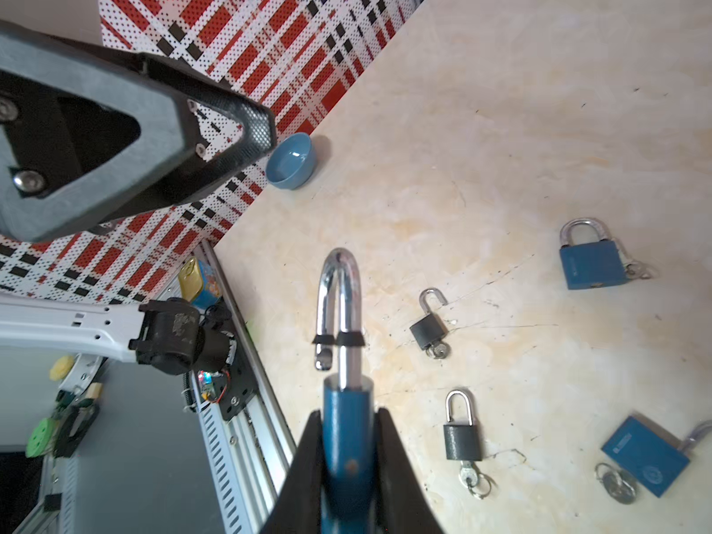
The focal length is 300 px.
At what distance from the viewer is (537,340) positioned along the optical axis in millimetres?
305

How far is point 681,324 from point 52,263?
2.994 ft

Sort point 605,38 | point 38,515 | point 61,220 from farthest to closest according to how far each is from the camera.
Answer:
1. point 38,515
2. point 605,38
3. point 61,220

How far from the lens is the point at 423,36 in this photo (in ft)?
1.935

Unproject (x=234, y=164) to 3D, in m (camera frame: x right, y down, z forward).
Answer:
(-0.054, -0.043, 0.131)

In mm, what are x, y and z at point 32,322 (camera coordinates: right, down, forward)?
(-369, 59, 325)

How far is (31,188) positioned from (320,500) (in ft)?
0.430

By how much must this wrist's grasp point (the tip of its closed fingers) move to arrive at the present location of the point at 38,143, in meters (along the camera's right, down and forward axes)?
(-0.104, -0.088, 0.002)

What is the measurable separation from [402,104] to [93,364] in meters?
0.858

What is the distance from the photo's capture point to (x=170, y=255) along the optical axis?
685mm

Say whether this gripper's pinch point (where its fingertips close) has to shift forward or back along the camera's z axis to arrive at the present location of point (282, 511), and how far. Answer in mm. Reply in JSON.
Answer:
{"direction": "back", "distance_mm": 34}

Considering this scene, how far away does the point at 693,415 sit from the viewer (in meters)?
0.239

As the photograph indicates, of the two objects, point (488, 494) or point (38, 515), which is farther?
point (38, 515)

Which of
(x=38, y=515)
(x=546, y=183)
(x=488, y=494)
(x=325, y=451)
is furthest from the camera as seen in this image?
(x=38, y=515)

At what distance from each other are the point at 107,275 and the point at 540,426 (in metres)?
0.797

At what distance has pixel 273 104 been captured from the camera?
63.9 centimetres

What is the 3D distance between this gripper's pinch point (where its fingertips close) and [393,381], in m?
0.277

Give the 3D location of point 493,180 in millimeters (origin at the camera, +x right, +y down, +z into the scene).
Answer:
(178, -105, 395)

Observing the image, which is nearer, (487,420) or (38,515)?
(487,420)

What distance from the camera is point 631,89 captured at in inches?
14.00

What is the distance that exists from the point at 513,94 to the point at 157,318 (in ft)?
1.876

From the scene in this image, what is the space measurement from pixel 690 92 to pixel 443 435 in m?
0.422

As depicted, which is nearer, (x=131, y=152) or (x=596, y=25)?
(x=131, y=152)

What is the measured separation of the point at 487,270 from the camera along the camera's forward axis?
1.163 feet

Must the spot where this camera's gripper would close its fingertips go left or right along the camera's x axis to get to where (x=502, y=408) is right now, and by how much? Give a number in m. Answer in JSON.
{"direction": "right", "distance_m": 0.145}

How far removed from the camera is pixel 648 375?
0.258 metres

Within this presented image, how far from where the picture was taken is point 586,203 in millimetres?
332
